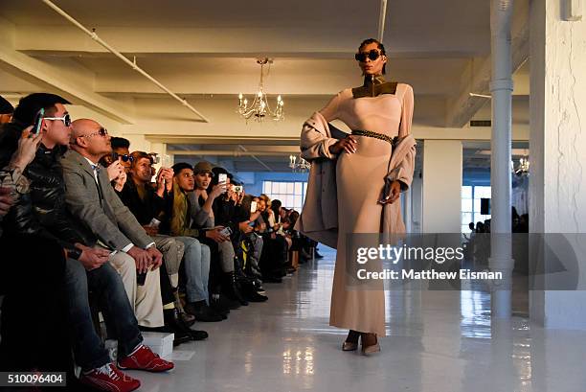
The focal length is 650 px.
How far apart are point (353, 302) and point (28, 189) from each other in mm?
1783

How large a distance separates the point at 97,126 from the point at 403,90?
1.64 m

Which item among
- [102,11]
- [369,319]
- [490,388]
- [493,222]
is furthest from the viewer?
[102,11]

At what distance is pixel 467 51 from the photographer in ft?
26.6

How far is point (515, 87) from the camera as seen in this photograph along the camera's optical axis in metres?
10.3

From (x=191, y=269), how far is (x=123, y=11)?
472 cm

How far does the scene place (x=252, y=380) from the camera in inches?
107

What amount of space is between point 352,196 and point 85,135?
1.40m

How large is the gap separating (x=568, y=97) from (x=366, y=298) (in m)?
2.58

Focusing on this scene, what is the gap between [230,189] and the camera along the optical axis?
648 cm

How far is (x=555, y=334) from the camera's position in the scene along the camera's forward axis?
14.3 feet

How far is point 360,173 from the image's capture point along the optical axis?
3.46m

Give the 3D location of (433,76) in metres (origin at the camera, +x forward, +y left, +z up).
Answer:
(10.91, -2.36, 2.01)

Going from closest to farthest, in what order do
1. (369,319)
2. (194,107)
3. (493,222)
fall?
(369,319), (493,222), (194,107)

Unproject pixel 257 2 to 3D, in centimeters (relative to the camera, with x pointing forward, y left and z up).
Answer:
(732, 41, 218)

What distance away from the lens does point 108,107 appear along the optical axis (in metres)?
12.2

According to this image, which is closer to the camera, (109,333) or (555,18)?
(109,333)

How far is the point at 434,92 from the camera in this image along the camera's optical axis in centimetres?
1102

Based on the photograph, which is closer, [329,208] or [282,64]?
[329,208]

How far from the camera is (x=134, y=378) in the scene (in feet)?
8.69

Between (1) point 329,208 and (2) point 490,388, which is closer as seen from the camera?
(2) point 490,388

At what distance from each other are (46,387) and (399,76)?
9435 mm

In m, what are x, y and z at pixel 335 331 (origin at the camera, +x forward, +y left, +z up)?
(4.09, -0.27, -0.85)
